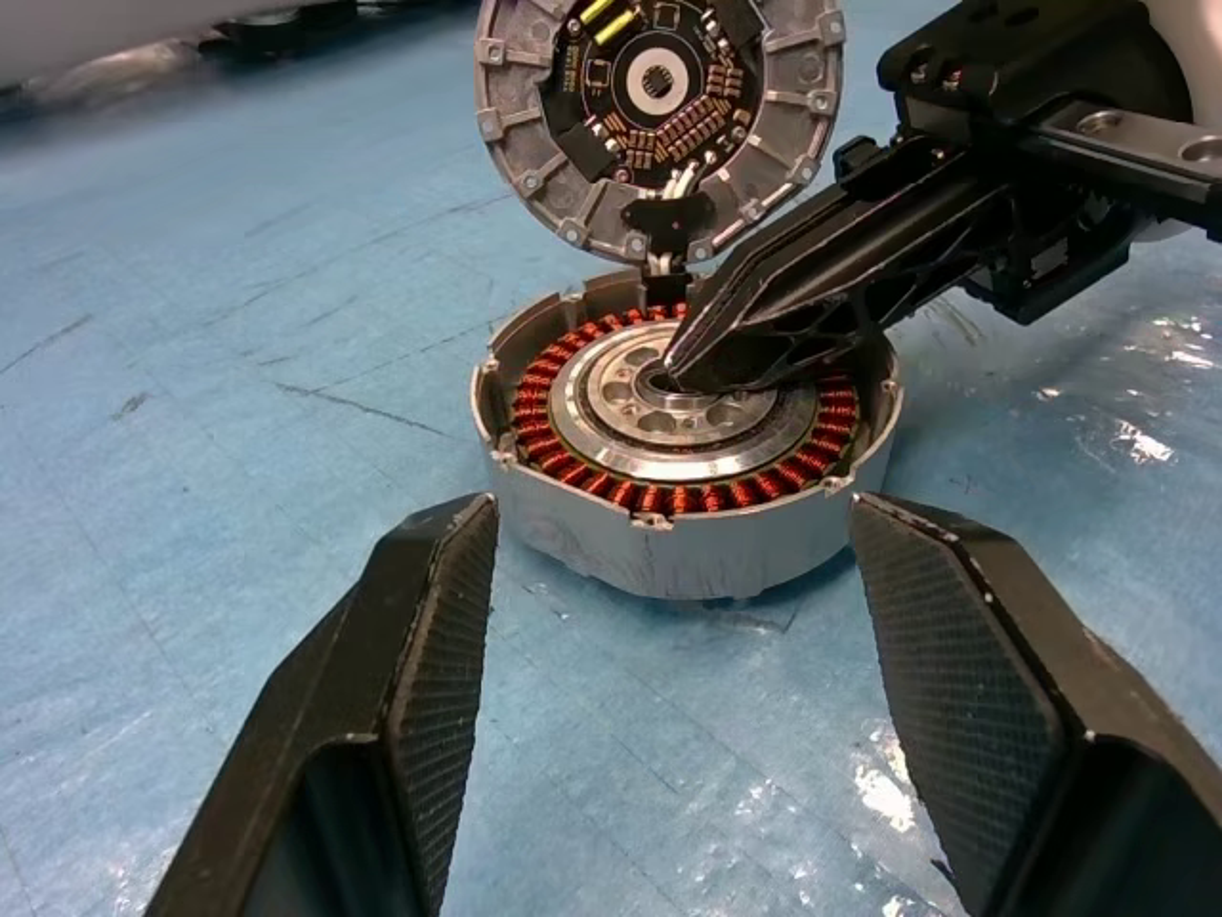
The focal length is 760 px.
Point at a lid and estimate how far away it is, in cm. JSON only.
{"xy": [652, 125], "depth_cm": 19.2}
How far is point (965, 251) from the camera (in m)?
0.15
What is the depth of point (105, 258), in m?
0.31
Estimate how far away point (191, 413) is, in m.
0.23
